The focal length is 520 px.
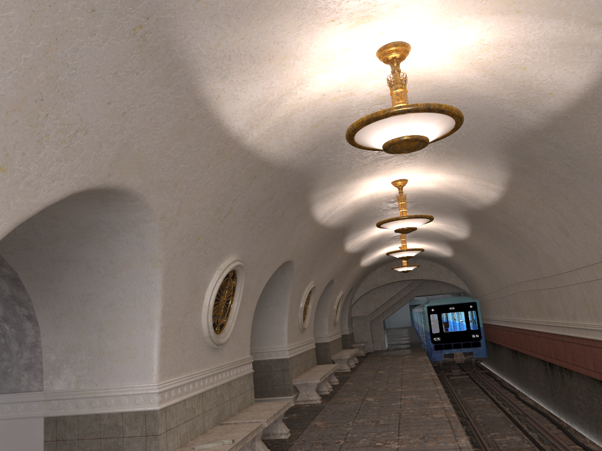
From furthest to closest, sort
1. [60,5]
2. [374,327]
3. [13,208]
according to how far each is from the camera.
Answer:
[374,327], [13,208], [60,5]

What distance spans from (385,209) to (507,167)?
13.9 feet

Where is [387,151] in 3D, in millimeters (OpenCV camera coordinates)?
(757, -649, 4552)

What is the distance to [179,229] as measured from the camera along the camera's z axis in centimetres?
519

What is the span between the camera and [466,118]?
245 inches

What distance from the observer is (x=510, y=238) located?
11.1 m

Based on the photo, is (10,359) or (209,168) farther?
(10,359)

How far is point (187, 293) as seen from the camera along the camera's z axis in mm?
5883

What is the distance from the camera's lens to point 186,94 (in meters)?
3.92

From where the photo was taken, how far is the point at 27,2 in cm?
249

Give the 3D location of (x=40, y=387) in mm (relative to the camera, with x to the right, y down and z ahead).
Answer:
(-2757, 1713, 5513)

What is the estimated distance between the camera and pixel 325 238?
11187 mm

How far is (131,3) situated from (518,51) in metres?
3.26

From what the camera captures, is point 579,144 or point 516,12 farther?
point 579,144

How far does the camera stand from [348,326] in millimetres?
23066

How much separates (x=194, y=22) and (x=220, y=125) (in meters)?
1.33

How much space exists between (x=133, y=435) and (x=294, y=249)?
16.3ft

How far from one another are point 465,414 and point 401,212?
20.3 ft

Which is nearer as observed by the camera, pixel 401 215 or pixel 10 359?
pixel 10 359

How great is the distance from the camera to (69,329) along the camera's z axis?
5501 mm

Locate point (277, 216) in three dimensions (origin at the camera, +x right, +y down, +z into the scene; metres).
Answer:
(-0.34, -0.13, 7.64)

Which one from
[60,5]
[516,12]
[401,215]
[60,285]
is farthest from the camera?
[401,215]

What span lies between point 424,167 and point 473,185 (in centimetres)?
113
